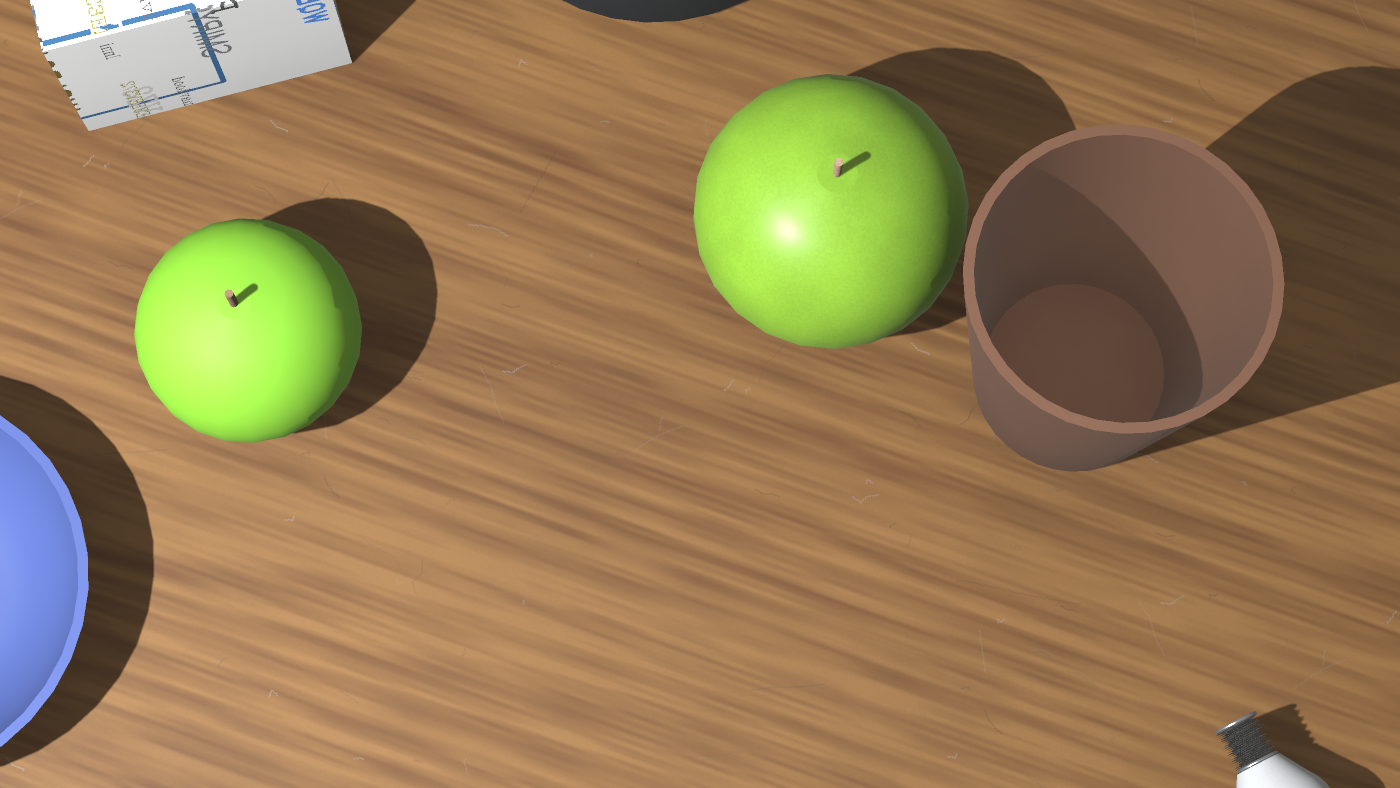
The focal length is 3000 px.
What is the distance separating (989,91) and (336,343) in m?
0.223

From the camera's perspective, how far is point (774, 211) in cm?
85.8

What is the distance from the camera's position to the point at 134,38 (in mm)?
876

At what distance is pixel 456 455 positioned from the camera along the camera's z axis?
91.3 cm

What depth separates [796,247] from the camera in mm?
857

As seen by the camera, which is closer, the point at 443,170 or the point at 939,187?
the point at 939,187

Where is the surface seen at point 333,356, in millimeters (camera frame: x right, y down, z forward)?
(-107, -11, 873)

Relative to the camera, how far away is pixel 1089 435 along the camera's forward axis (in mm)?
818

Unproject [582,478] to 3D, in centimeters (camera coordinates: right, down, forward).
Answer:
(-3.6, 2.6, 91.1)

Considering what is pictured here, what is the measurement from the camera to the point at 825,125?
862 mm

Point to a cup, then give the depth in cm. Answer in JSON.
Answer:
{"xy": [1115, 293], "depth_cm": 92.1}

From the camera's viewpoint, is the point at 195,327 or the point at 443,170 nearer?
the point at 195,327

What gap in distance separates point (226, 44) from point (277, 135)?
0.150 ft

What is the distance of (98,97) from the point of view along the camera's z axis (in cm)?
91.1

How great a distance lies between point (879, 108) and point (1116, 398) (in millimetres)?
122

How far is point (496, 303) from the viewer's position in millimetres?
924

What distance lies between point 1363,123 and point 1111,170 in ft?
0.437
